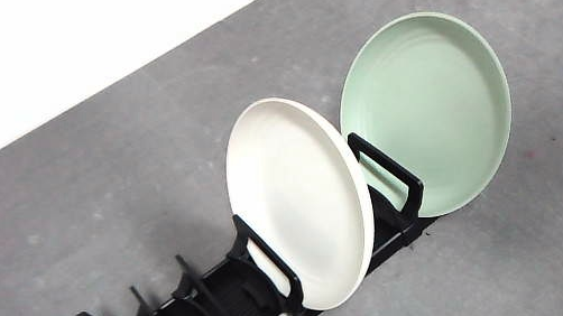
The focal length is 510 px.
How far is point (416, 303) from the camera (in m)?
0.51
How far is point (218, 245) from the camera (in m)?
0.59
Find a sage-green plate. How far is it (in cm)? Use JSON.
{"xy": [426, 96], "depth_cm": 52.8}
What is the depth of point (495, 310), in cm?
49.5
